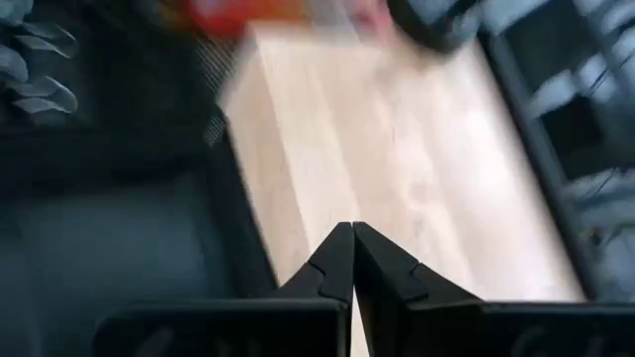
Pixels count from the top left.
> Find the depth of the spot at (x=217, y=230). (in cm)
About 17.8 centimeters.
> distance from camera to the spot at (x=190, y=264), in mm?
It's roughly 167 millimeters from the lens.
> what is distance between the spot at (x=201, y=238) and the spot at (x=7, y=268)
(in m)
It's about 0.078 meters.
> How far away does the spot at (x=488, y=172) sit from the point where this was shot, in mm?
342 millimeters.
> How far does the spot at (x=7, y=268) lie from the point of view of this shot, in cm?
Depth: 13.1 centimeters.
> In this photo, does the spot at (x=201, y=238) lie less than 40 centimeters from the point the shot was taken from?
yes
